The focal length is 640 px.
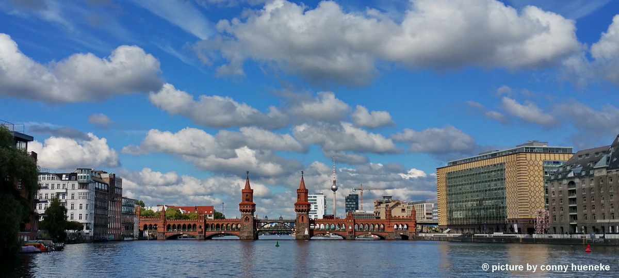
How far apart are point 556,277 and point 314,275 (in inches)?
1061

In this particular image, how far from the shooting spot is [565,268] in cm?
7688

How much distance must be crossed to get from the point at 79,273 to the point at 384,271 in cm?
3627

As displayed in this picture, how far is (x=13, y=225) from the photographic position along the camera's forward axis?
254ft

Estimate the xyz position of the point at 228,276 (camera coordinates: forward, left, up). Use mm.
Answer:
(72750, 9215, -15721)

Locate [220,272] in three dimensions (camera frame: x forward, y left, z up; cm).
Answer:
(7844, 1095, -1644)

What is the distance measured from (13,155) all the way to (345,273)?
143 ft

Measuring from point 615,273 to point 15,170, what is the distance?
71009 millimetres

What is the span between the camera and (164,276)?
73.0 meters

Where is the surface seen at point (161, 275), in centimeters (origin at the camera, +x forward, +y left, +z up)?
(7362, 1707, -1579)

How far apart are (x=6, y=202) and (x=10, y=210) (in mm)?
1084

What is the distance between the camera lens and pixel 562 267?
78.3 metres

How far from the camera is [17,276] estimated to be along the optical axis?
6444cm

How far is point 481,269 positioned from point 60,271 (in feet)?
165

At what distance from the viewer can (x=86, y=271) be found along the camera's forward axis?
7594 centimetres

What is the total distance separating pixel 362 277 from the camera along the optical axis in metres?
71.6

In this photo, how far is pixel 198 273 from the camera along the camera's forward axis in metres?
77.2

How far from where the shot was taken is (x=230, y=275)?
7488 cm
